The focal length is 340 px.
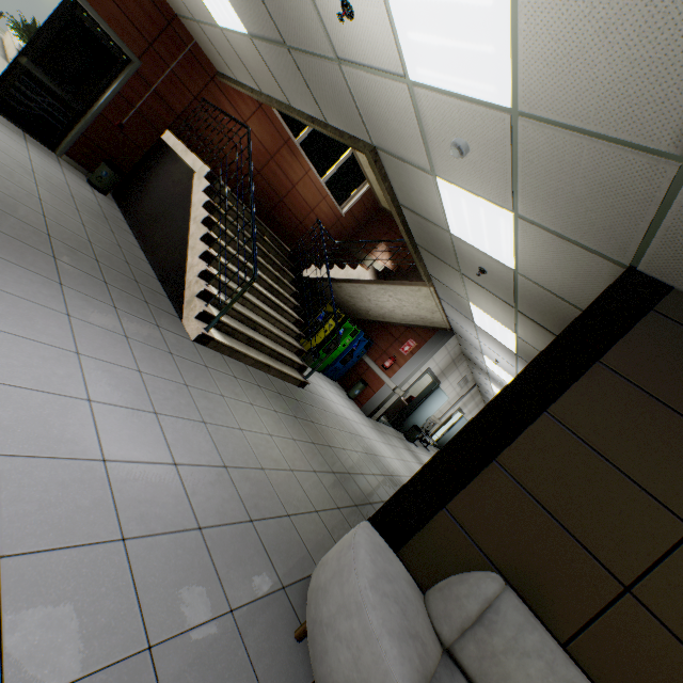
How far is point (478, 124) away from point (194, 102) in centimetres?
680

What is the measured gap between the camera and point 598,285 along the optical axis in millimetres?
2934

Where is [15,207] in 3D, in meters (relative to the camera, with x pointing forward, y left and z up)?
(3.56, 3.40, 1.39)

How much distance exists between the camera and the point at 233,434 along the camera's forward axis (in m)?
3.33

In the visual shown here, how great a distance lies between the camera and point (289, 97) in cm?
498

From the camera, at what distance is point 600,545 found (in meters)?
2.06

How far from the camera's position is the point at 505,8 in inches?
68.8

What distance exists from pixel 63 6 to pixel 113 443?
291 inches

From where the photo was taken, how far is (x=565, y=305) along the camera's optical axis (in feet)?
11.9

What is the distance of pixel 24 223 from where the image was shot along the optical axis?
3434 mm

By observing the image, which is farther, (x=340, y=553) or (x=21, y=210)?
(x=21, y=210)

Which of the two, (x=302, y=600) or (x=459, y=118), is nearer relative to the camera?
(x=302, y=600)

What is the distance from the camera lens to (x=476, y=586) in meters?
2.11

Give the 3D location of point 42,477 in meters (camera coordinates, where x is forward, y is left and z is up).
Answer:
(1.67, 1.46, -0.66)

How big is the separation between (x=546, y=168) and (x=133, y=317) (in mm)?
3974

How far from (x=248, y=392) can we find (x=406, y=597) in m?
3.00

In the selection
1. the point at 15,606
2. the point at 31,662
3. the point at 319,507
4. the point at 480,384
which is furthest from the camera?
the point at 480,384

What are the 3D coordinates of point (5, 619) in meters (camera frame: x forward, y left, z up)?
(1.20, 1.18, -0.98)

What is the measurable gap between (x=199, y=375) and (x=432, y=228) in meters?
3.57

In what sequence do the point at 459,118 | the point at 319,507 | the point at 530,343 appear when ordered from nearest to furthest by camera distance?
the point at 459,118, the point at 319,507, the point at 530,343

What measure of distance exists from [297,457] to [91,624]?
271cm

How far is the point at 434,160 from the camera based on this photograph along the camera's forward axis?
3354mm

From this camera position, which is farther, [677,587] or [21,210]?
[21,210]
